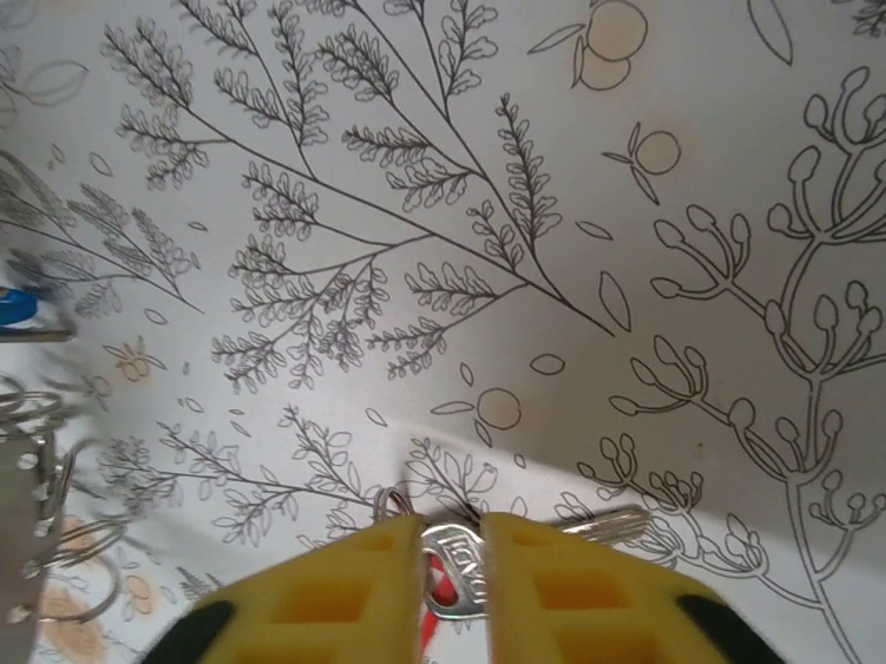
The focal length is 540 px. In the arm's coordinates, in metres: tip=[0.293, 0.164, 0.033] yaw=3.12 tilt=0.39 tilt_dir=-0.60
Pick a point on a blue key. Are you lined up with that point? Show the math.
Blue key: at (11, 306)
Going straight down, the gripper lands at: (486, 477)
Offset right in the image ≈ -0.121 m
Offset up in the image ≈ 0.033 m
Image right, in the arm's axes = (cos(yaw), sin(yaw)) = (cos(3.12), sin(3.12)) = (-1.000, 0.022)
Image up, in the arm's axes = (-sin(yaw), cos(yaw)) = (-0.022, -1.000)
Move = offset right × image right + offset up × image up = -0.121 × (-1.000, 0.022) + 0.033 × (-0.022, -1.000) = (0.120, -0.036) m
Target = tip + move = (0.293, 0.164) + (0.120, -0.036) = (0.413, 0.128) m
Length of the move = √(0.120² + (-0.036)²) = 0.125 m
Lined up (within 0.02 m)? 0.125 ≥ 0.02, so no
